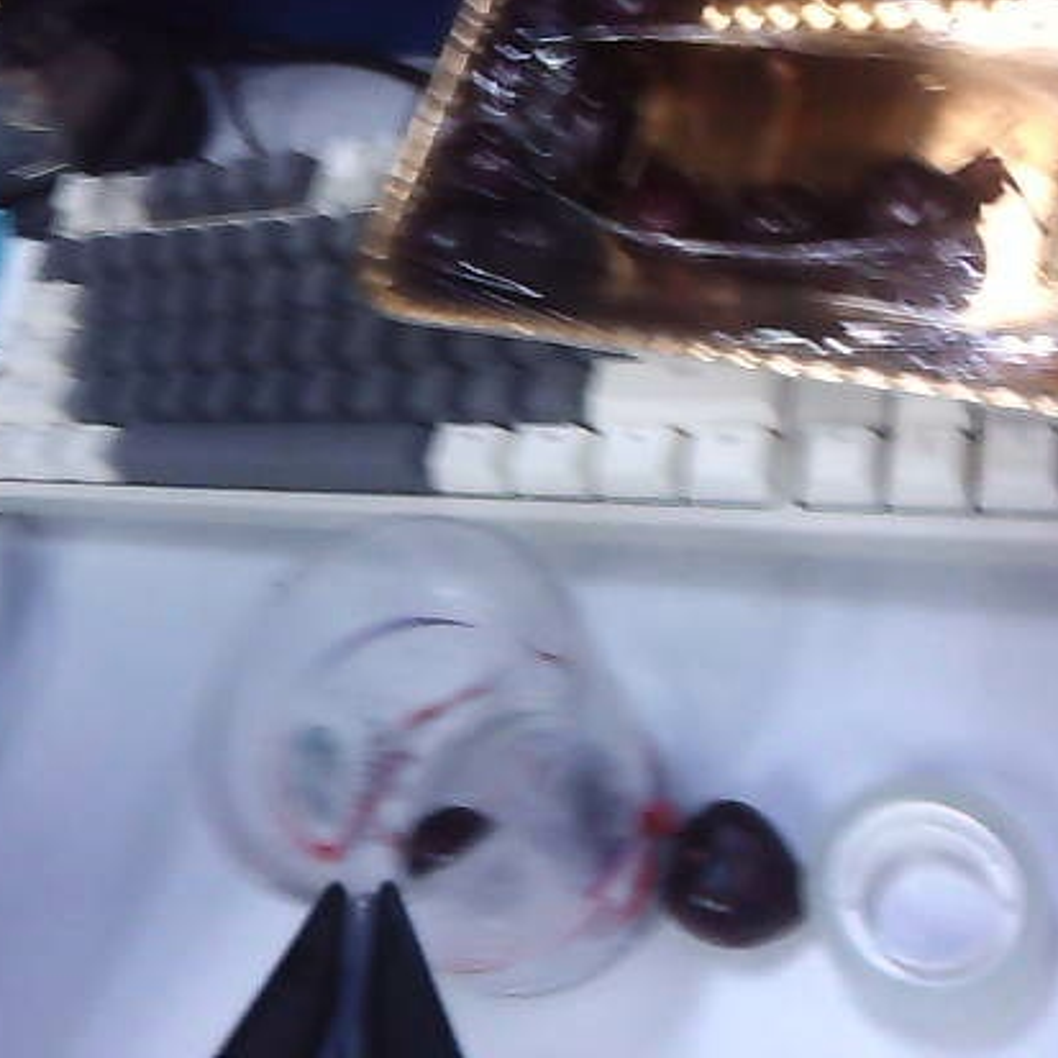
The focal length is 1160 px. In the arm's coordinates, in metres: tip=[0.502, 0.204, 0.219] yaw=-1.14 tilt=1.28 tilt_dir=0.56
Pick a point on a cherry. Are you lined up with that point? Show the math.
Cherry: at (733, 869)
Spot straight below the gripper: below the image
Offset right in the image ≈ 0.002 m
Offset up in the image ≈ 0.059 m
Image right, in the arm's axes = (cos(yaw), sin(yaw)) = (cos(-1.14), sin(-1.14)) = (0.418, -0.909)
Image up, in the arm's axes = (-sin(yaw), cos(yaw)) = (0.909, 0.418)
Move = offset right * image right + offset up * image up = 0.002 * (0.418, -0.909) + 0.059 * (0.909, 0.418) = (0.054, 0.023) m
Target = tip + move = (0.502, 0.204) + (0.054, 0.023) = (0.556, 0.227) m
Distance to move = sqrt(0.054^2 + 0.023^2) = 0.059 m
Lined up (within 0.02 m)? 0.059 >= 0.02, so no
